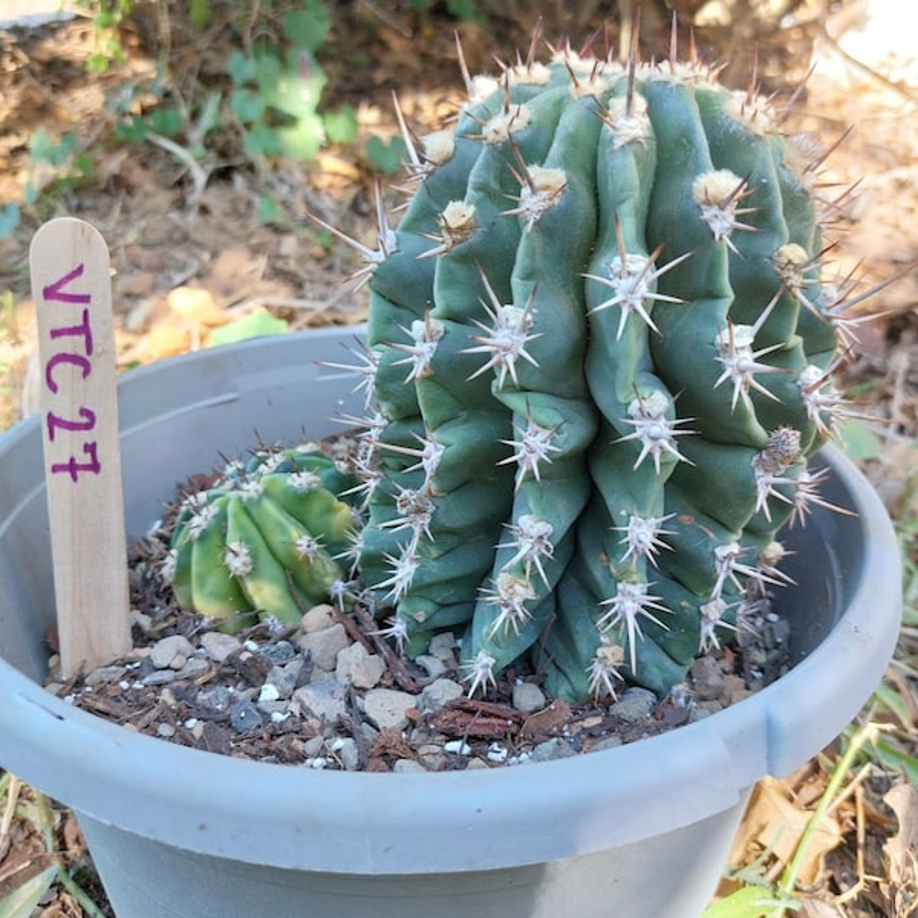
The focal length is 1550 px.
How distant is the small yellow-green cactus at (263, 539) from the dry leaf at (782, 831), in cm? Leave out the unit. 16.9
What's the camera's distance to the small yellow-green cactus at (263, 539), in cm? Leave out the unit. 40.6
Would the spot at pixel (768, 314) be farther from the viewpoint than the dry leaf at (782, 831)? No.
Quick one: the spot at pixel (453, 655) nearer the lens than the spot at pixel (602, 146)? No.
